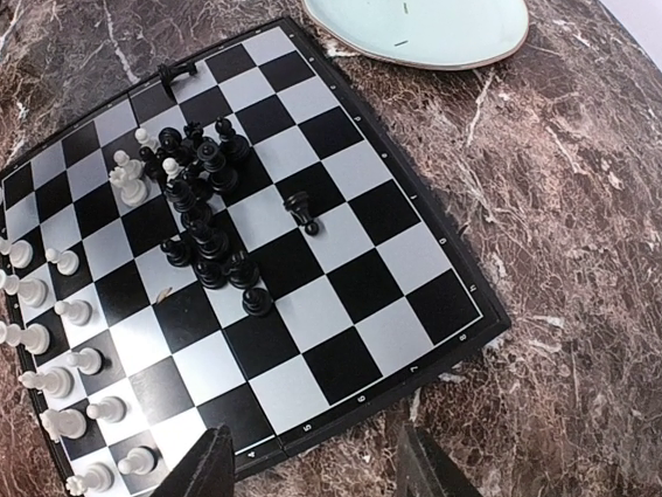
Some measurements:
The spot at pixel (49,95) or the spot at pixel (309,394), farther from camera? Use a full sentence.

Depth comparison of the spot at pixel (49,95) and the spot at pixel (309,394): the farther is the spot at pixel (49,95).

Give me the range from the camera to the spot at pixel (521,477). Use metres. Use a full sentence.

The image puts the spot at pixel (521,477) at a depth of 0.194 meters.

Camera distance of the spot at pixel (147,154)? Use metres. Use a full sentence.

The distance between the lens and the spot at pixel (147,154) is 0.217 meters.

